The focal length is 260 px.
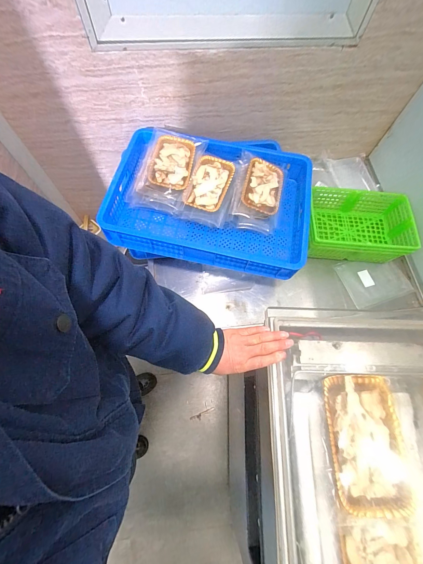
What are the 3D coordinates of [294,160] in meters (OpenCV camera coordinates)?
(0.278, -0.405, 0.875)

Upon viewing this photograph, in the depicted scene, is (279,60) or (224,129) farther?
(224,129)

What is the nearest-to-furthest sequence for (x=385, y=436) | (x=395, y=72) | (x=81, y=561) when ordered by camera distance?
(x=81, y=561) < (x=385, y=436) < (x=395, y=72)

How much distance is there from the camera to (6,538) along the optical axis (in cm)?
12.8

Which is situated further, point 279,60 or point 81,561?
point 279,60

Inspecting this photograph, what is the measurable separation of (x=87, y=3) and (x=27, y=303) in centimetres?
82.9

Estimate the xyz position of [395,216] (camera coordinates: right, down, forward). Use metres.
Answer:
(0.646, -0.231, 0.918)

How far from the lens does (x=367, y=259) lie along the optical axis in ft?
2.983

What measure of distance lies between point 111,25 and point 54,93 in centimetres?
25.8

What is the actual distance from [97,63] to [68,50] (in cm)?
7.2

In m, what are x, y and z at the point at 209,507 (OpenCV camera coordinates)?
(-0.008, 0.908, 1.058)

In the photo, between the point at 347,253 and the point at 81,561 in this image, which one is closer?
the point at 81,561

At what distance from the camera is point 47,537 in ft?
0.470

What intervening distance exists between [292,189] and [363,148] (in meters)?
0.422

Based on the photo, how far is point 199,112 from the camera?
902mm

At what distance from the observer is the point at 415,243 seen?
0.833m

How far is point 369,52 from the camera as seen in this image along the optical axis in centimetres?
75.9

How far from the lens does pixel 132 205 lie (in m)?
0.834

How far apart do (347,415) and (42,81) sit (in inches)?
44.34

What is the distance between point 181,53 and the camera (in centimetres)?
75.3

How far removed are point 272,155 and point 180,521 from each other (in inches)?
55.84

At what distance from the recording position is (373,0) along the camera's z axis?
2.121 ft

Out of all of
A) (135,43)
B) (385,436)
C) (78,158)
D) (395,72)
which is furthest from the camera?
(78,158)
